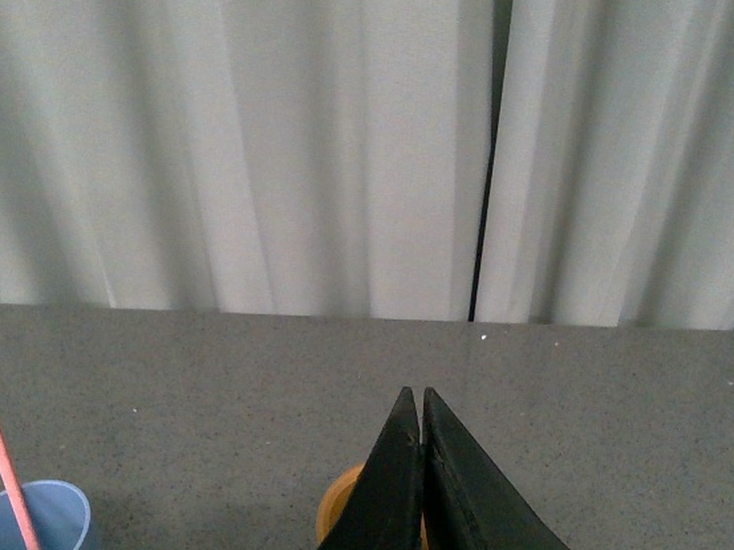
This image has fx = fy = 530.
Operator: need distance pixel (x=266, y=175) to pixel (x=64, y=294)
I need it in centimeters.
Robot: Roughly 37.3 centimeters.
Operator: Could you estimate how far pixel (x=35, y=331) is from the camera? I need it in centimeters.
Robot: Estimated at 63.2 centimeters.
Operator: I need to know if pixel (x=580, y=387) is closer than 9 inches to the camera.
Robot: No
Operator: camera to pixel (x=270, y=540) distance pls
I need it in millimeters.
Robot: I'd estimate 391 millimeters.
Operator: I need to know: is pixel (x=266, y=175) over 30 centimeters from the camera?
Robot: Yes
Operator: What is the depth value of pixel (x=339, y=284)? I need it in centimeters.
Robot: I'd estimate 67.0 centimeters.
